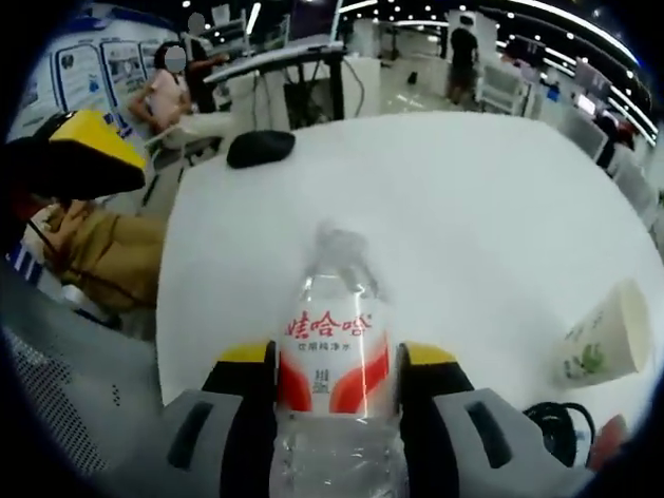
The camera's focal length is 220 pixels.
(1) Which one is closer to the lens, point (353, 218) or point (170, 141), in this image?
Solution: Point (353, 218) sits closer.
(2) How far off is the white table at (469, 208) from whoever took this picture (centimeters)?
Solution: I'd say 19.1 centimeters.
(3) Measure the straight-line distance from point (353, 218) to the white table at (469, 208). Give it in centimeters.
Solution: Roughly 11.9 centimeters in a straight line.
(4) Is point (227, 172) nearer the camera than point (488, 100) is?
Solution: Yes.
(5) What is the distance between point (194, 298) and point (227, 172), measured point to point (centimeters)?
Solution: I get 18.4 centimeters.
